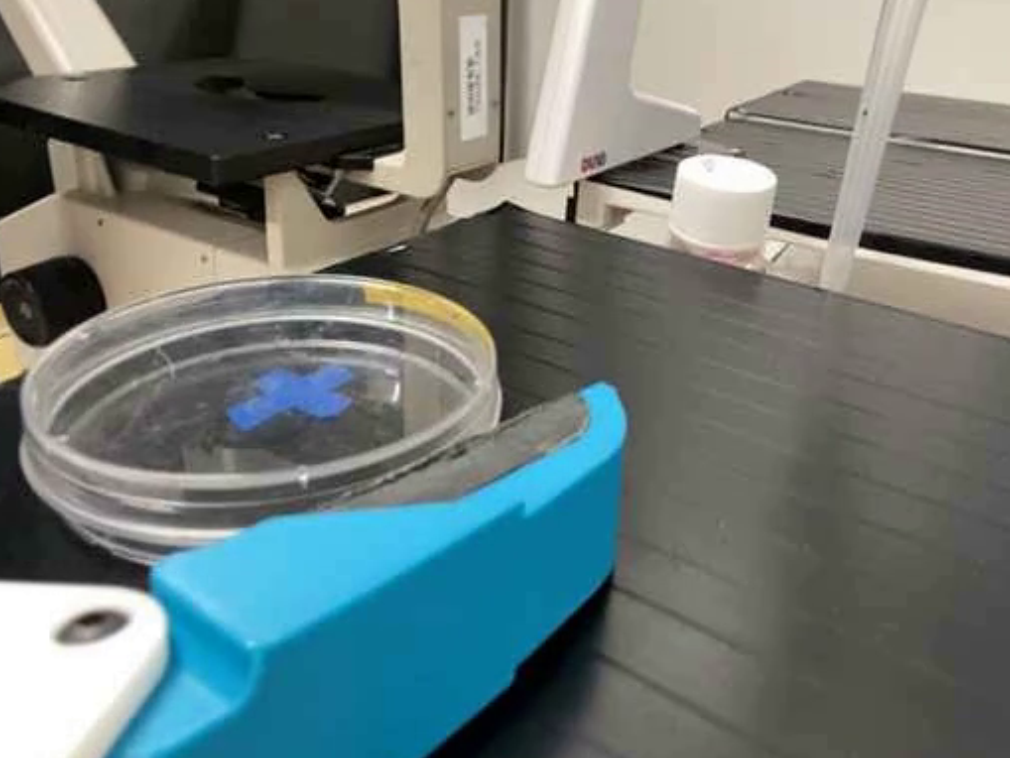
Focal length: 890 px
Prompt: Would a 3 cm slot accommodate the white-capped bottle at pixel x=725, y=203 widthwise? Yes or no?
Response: No.

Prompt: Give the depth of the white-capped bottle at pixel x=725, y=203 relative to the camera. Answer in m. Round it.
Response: Approx. 0.35 m.

